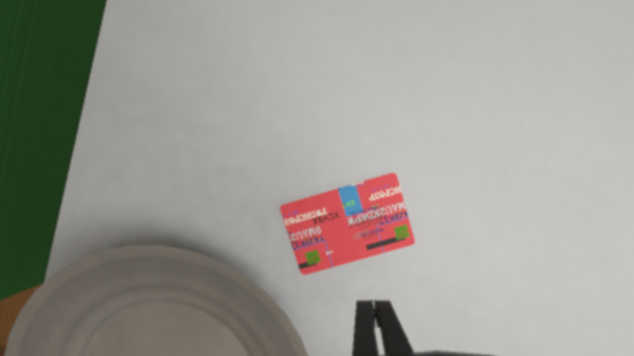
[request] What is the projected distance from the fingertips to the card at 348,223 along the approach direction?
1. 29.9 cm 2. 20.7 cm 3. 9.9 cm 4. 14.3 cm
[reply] 3.
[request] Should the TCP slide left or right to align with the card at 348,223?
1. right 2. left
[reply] 2.
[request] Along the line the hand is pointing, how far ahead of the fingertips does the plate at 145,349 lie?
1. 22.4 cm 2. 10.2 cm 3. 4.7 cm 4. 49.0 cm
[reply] 2.
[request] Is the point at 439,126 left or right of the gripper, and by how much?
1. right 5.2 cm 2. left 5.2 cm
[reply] 1.
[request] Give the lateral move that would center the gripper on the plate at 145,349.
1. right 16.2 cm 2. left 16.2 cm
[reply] 2.
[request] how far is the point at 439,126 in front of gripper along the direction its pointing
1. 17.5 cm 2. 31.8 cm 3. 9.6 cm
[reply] 3.
